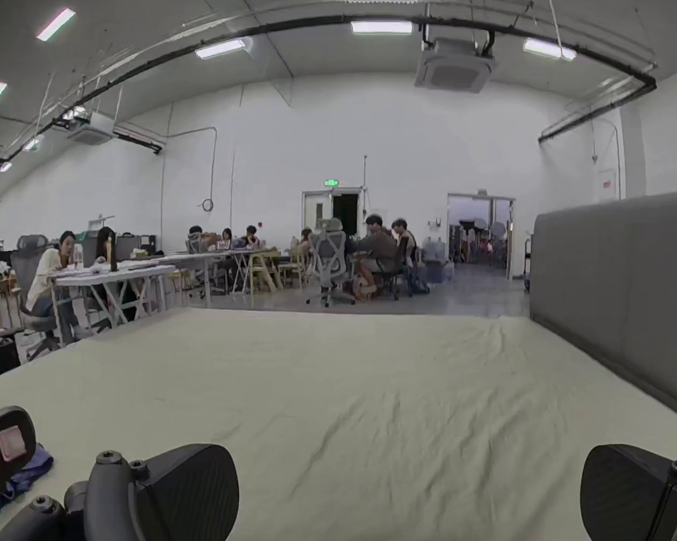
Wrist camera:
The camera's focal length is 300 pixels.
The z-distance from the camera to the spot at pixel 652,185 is 4.1 metres.
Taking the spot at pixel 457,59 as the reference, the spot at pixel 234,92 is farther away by 4.3 metres.
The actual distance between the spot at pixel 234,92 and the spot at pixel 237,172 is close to 2.4 metres.
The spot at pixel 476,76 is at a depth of 3.5 metres.
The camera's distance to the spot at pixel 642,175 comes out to 4.4 metres.
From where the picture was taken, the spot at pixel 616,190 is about 5.0 metres away.
